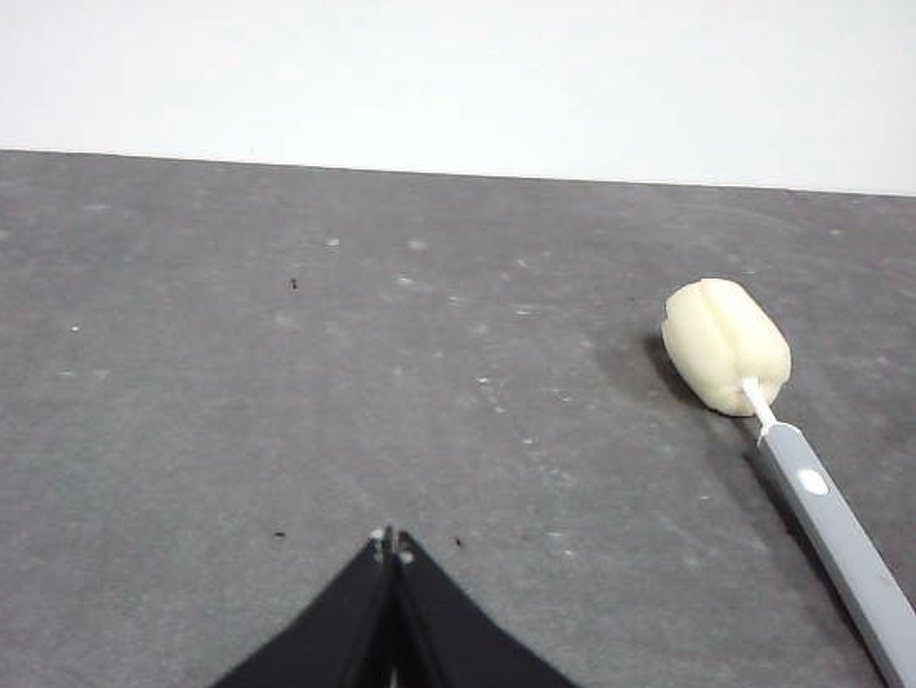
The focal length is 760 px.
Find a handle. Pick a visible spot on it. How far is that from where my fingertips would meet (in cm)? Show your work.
Where the fingertips would meet: at (391, 558), depth ≈ 13.3 cm
Handle: at (884, 616), depth ≈ 27.5 cm
Ahead = object depth - fingertip depth = 27.5 - 13.3 = 14.2 cm
Right of the fingertips ≈ 17.7 cm
Down from the fingertips ≈ 5.0 cm
Straight-line distance = √(ahead² + right² + down²) = √(14.2² + 17.7² + 5.0²) = 23.2 cm
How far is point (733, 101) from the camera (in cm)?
72.8
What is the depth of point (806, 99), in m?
0.73
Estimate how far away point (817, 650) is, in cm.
27.7
